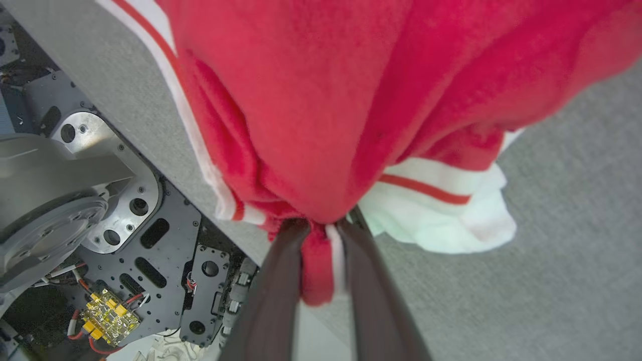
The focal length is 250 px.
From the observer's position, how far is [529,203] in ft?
0.353

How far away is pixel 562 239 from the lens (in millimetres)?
110

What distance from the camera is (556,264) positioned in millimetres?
115

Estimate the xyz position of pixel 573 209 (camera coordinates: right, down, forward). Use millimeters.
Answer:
(113, 14, 104)

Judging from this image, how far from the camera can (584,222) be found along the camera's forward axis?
0.348ft

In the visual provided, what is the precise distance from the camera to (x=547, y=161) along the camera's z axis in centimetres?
10.1

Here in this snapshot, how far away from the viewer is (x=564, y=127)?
0.096m

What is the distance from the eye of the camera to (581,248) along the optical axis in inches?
4.33

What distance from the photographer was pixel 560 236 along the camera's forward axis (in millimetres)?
110

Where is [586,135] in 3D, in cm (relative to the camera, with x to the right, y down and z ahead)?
(10.9, -1.8, 9.5)

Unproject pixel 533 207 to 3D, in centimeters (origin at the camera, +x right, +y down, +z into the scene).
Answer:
(9.7, 1.3, 10.8)

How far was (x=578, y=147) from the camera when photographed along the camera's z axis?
0.097 meters
